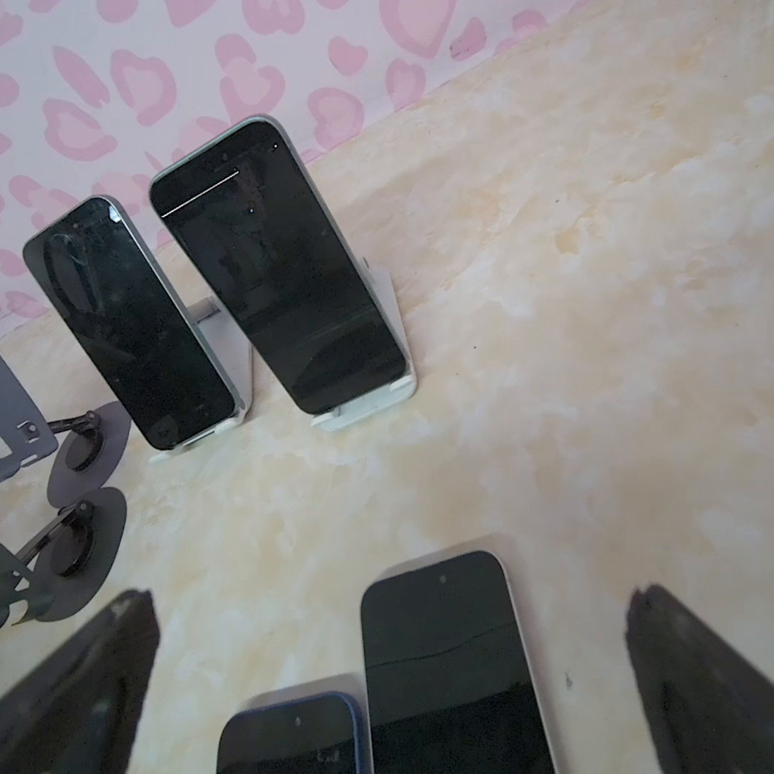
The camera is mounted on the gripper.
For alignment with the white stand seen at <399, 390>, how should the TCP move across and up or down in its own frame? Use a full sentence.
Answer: In the gripper frame, pointing the fingers straight at the white stand seen at <399, 390> calls for a shift of 0.006 metres to the right and 0.065 metres down.
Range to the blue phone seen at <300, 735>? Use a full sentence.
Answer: Seen from the camera, the blue phone seen at <300, 735> lies at a depth of 0.210 metres.
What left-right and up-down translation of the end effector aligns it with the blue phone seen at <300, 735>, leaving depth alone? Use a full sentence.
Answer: To center the blue phone seen at <300, 735> on the tool axis, the gripper moves 0.037 metres to the left and 0.147 metres down.
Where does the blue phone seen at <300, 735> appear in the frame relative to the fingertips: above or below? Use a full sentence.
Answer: The blue phone seen at <300, 735> appears below the fingertips in the frame.
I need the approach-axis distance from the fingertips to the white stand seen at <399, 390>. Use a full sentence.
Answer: Measured along the approach axis, the fingertips are short of the white stand seen at <399, 390> by 0.178 metres.
